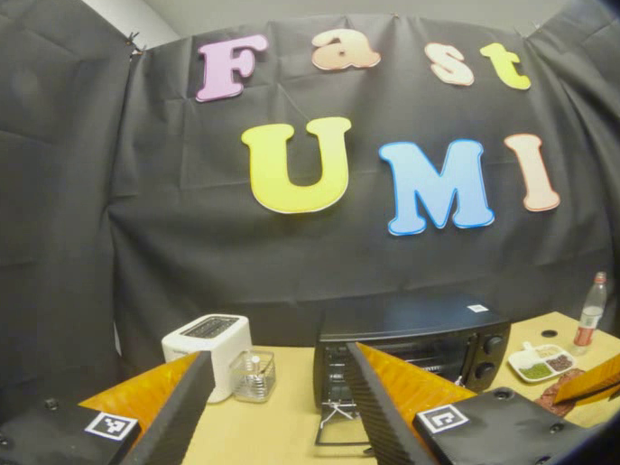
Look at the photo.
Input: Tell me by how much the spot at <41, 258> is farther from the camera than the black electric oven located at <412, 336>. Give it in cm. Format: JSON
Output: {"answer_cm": 10.5}
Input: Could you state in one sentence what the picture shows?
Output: The picture shows a gripper's view of a table with kitchen appliances and food in front of a black curtain decorated with colourful letters.
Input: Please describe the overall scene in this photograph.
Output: Several kitchen items, including a white toaster, a black countertop oven and a divided dish of food, stand on a pale wooden table. Behind them hangs a black fabric backdrop bearing large colourful letters. Gripper fingers with orange parts and printed square markers are visible in the foreground.
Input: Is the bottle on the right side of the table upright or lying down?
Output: It is upright.
